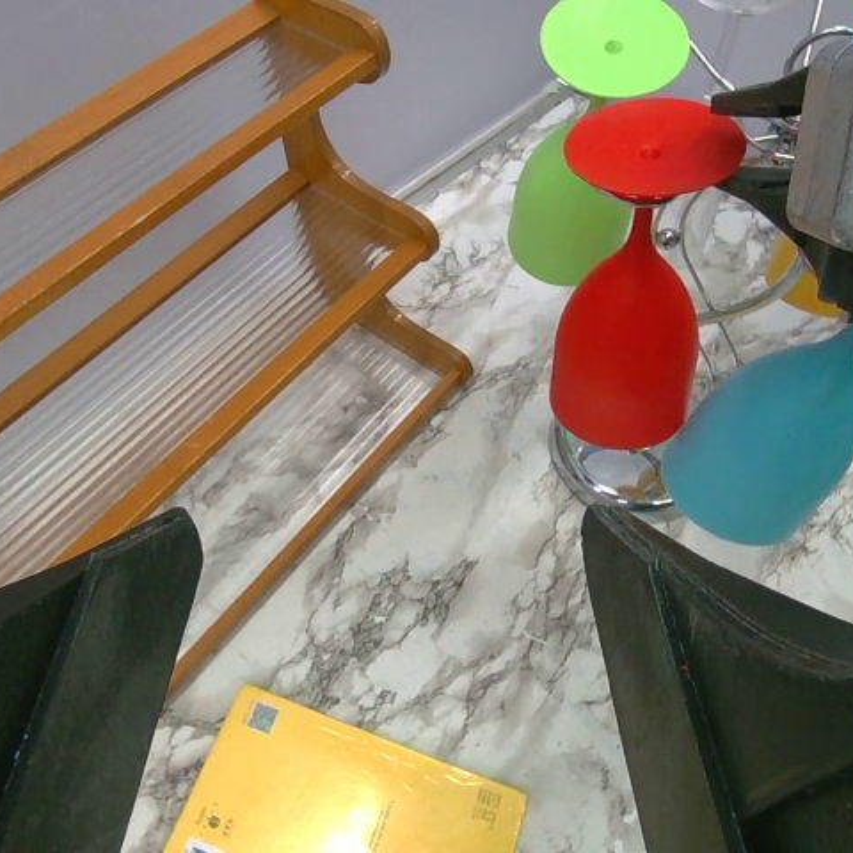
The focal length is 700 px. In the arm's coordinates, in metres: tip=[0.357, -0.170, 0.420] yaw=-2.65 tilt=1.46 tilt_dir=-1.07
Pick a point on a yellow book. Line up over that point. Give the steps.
Yellow book: at (294, 781)
Spot straight below the gripper: (421, 775)
Error right in the image ≈ -0.088 m
Error up in the image ≈ -0.003 m
Image right, in the arm's axes = (cos(yaw), sin(yaw)) = (cos(-2.65), sin(-2.65)) = (-0.882, -0.472)
Image up, in the arm's axes = (-sin(yaw), cos(yaw)) = (0.472, -0.882)
Move = error right × image right + error up × image up = -0.088 × (-0.882, -0.472) + (-0.003) × (0.472, -0.882) = (0.076, 0.044) m
New position = tip + move = (0.357, -0.170) + (0.076, 0.044) = (0.433, -0.126) m
Distance to move = √(0.076² + 0.044²) = 0.088 m
Lined up already (within 0.02 m)? 0.088 ≥ 0.02, so no
